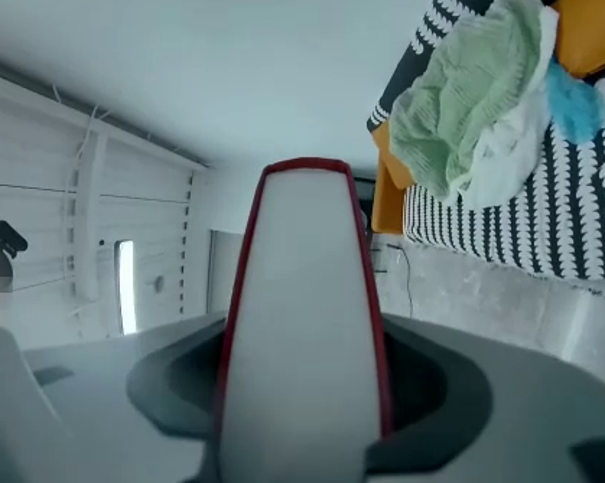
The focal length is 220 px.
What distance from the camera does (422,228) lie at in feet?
3.13

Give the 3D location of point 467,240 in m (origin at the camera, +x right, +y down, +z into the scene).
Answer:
(0.552, 0.008, 0.631)

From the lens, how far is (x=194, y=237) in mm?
3338

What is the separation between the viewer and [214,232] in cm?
352.9

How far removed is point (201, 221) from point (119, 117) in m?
2.05

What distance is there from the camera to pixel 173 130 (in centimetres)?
170.3

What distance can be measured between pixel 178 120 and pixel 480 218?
1.99 metres

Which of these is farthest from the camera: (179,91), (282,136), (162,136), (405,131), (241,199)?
(241,199)

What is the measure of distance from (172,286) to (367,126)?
3381mm

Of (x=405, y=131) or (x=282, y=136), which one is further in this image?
(x=282, y=136)

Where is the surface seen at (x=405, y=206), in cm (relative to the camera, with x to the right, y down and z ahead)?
(58.5, -18.9, 116.1)

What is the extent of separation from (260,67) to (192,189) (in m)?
2.91

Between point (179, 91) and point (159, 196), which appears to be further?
point (159, 196)

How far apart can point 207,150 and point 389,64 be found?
2.36m

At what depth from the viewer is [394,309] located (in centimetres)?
204.2

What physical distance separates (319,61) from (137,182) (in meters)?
2.32

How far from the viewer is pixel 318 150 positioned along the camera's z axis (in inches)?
77.30

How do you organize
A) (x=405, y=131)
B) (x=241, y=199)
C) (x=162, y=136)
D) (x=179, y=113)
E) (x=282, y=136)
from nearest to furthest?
1. (x=405, y=131)
2. (x=179, y=113)
3. (x=282, y=136)
4. (x=162, y=136)
5. (x=241, y=199)

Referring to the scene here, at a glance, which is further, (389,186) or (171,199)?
(171,199)

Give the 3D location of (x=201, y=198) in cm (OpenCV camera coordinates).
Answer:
(-159.4, -65.4, 323.2)

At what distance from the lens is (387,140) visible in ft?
3.21

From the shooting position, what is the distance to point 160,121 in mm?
1493

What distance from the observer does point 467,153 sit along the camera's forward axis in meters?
0.49
